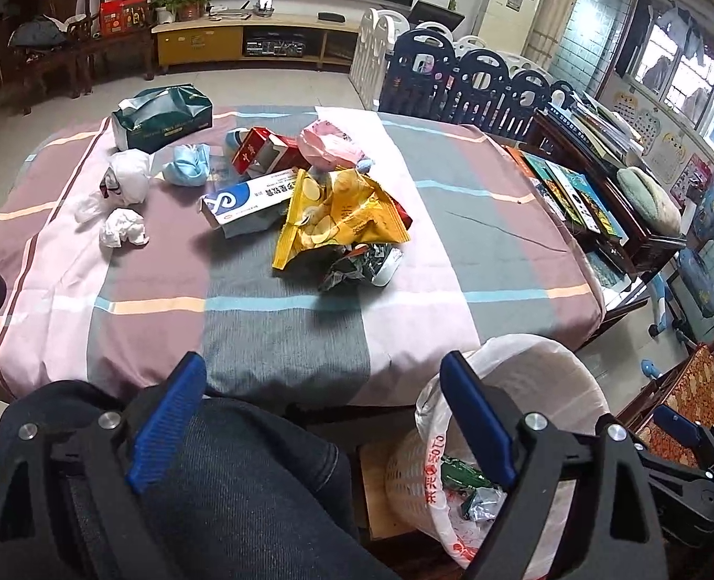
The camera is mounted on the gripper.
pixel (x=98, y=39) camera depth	1121 mm
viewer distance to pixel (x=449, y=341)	328 mm
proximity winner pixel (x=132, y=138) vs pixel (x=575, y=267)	Pixel (x=132, y=138)
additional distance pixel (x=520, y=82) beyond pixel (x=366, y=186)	1108 mm
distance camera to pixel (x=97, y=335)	223 mm
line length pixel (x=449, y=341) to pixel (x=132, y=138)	501 mm
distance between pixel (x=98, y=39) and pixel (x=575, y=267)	2760 mm
